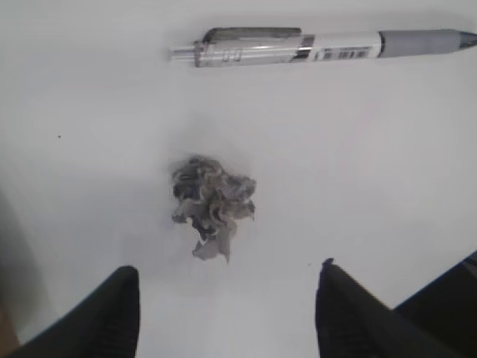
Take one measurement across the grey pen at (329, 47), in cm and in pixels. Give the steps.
True size ≈ 13.6 cm
Opposite edges: (185, 47), (471, 47)
Size in pixels = 471 - 185 = 286 px
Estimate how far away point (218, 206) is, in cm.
17.5
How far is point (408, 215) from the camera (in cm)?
21.9
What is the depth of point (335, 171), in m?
0.21
